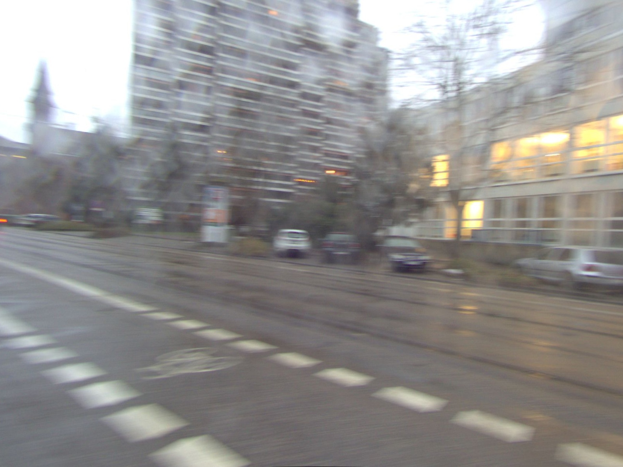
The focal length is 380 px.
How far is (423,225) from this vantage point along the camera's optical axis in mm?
31984

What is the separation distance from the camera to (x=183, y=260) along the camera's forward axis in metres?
13.5

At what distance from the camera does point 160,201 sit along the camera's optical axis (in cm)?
5713

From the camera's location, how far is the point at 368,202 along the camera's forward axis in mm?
22544

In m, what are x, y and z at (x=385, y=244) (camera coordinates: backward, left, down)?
(-15.43, -2.98, 0.42)

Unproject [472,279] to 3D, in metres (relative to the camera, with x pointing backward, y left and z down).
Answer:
(-12.65, -5.37, 1.48)

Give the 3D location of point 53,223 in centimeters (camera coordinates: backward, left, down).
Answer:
(-4152, 2757, -100)

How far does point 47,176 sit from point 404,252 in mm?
57025

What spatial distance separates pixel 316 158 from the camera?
6520 centimetres

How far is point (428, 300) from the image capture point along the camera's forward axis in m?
8.06

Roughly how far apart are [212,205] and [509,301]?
2054 centimetres

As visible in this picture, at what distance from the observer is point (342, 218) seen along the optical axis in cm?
2583

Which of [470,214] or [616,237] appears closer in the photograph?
[616,237]

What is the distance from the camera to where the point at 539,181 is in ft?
73.9

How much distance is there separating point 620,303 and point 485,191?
58.2 ft

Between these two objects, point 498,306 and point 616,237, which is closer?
point 498,306

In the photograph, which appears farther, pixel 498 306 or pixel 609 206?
pixel 609 206

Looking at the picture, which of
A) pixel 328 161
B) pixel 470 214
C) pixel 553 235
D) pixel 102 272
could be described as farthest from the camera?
pixel 328 161

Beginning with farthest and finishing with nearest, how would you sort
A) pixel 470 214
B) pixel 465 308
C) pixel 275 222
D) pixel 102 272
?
1. pixel 470 214
2. pixel 275 222
3. pixel 102 272
4. pixel 465 308

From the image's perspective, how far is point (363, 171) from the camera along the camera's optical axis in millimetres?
23426

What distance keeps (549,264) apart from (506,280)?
2157 mm

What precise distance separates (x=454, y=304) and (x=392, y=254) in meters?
7.50

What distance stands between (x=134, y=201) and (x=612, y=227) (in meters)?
55.1
